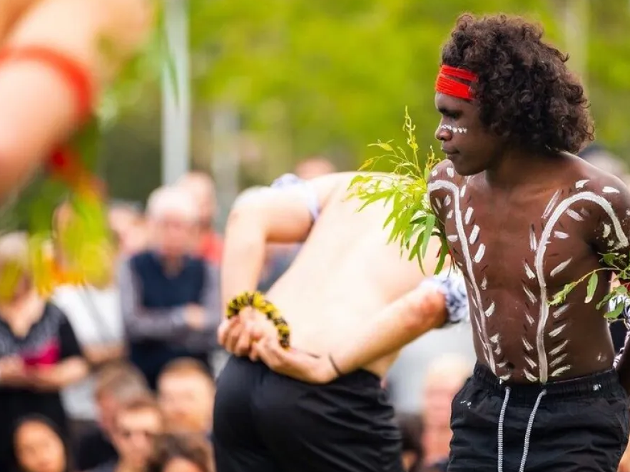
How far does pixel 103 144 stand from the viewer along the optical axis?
11.7ft

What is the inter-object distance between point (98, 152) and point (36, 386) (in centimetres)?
1251

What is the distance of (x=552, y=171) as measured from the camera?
774cm

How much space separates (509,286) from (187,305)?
1075 cm

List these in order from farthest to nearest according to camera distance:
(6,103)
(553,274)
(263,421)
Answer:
(263,421) > (553,274) > (6,103)

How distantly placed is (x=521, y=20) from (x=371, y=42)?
115 ft

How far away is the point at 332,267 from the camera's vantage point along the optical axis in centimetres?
962

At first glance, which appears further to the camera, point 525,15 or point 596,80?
point 596,80

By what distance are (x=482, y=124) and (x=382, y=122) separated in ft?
119

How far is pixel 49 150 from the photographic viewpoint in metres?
3.25

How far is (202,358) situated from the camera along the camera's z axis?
18.3m

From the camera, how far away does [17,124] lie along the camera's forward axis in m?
3.15

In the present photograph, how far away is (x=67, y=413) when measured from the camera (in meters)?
17.3

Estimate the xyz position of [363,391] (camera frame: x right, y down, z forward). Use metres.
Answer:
(0.17, 0.54, 9.61)

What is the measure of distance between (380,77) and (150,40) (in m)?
39.3

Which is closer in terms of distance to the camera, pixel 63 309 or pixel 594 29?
pixel 63 309

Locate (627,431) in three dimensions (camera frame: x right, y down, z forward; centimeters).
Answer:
(90, 57, 798)

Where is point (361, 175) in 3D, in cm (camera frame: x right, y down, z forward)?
(15, -20, 898)

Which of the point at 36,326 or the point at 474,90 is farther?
the point at 36,326

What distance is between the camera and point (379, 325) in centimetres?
934

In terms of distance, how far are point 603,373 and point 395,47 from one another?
34.1 meters

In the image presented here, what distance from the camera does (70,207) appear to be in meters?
3.61

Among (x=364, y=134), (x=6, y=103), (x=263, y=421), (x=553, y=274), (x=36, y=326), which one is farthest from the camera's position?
(x=364, y=134)
